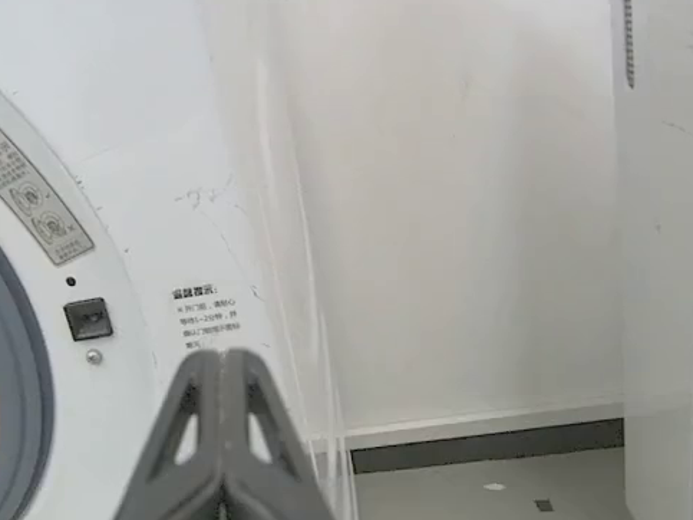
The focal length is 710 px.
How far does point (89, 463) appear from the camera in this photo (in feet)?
1.264

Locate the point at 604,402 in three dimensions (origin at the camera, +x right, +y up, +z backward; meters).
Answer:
(0.321, -0.183, -0.947)

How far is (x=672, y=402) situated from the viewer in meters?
0.650

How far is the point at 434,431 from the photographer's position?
0.959 meters

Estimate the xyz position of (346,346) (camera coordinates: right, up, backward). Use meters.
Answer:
(-0.001, -0.112, -0.921)

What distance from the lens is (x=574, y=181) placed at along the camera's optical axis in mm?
863

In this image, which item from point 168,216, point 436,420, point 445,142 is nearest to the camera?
point 168,216

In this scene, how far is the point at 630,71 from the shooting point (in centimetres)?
61.9

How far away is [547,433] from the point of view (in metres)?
0.955

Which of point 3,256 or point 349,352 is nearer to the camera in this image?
point 3,256

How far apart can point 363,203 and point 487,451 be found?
1.242 feet

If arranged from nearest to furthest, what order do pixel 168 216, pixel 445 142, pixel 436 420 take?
pixel 168 216 → pixel 445 142 → pixel 436 420

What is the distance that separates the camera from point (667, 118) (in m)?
0.571

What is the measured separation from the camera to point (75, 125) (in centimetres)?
30.7

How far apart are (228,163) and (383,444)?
71.9cm

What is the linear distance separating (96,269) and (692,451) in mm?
515

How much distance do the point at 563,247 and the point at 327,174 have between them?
28.7 cm

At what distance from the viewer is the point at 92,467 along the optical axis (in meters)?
0.386

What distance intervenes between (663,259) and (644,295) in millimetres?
57

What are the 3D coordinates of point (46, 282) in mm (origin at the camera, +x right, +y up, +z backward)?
(-157, -10, -349)

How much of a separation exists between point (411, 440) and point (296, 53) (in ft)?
1.689
